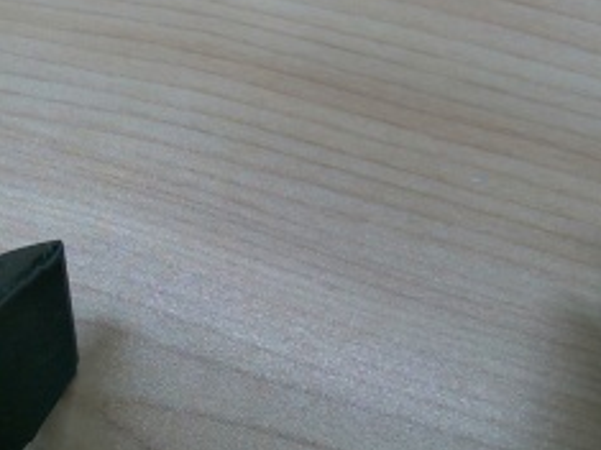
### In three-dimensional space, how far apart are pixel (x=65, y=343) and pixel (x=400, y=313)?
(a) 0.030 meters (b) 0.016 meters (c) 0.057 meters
(c)

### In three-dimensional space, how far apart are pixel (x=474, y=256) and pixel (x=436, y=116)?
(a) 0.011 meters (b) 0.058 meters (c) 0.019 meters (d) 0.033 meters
(d)

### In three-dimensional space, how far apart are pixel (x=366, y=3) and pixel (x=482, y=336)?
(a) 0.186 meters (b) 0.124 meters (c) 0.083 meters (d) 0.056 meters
(c)

